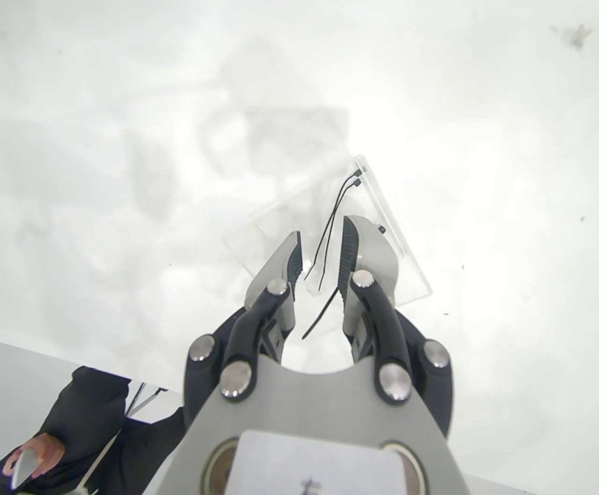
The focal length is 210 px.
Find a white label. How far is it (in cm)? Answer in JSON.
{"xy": [271, 463], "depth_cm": 4.7}
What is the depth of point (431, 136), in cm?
13.0
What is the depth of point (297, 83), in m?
0.125
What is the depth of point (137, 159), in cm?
15.0
